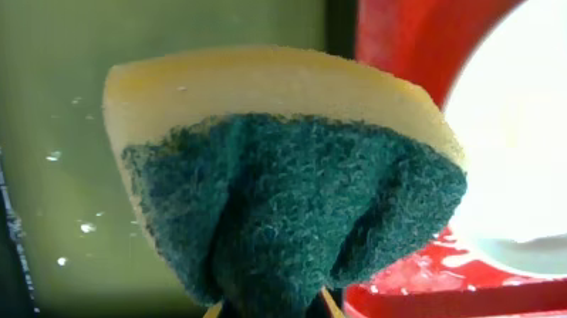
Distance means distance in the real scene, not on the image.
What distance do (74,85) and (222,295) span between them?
7.26 inches

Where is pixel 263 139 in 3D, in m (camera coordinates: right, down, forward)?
(-0.003, -0.003, 0.072)

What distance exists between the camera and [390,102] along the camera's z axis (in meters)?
0.08

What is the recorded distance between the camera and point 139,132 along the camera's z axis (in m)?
0.07

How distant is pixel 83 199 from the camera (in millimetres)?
255

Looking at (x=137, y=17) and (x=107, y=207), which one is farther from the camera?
(x=107, y=207)

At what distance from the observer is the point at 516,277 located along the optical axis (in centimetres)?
31.3

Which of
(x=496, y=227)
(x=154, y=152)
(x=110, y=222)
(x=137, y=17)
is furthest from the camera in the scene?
(x=496, y=227)

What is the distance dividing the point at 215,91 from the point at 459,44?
0.20 meters

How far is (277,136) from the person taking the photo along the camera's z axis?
0.235 feet

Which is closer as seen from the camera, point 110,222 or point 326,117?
point 326,117

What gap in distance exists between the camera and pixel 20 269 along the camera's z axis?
0.26 m

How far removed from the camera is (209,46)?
22.5 centimetres

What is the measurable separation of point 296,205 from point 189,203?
0.02m

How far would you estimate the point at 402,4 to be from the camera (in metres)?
0.23

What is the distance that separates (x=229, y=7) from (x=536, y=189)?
21.3cm

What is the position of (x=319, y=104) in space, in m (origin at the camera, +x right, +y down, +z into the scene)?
(0.006, -0.009, 0.074)

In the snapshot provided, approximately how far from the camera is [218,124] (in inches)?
2.73

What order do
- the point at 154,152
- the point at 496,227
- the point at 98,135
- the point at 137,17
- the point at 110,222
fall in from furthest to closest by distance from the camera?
1. the point at 496,227
2. the point at 110,222
3. the point at 98,135
4. the point at 137,17
5. the point at 154,152

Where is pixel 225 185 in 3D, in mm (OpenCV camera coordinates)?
(-9, 4, 74)

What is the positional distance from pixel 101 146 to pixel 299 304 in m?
0.20

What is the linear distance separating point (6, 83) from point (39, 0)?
45mm

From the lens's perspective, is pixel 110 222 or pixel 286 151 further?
pixel 110 222
